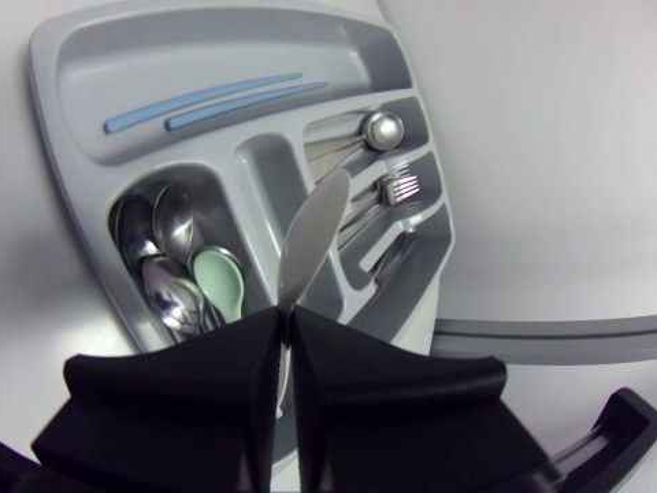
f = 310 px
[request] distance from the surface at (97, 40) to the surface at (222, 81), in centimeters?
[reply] ~9.5 centimeters
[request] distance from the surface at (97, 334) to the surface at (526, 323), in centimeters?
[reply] ~55.2 centimeters
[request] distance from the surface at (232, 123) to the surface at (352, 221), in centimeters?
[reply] ~14.6 centimeters
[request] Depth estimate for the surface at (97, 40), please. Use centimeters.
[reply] I'd say 9.4 centimeters.
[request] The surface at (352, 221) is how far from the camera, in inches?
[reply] 11.3 inches, roughly.
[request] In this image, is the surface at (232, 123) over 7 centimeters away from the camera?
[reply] yes
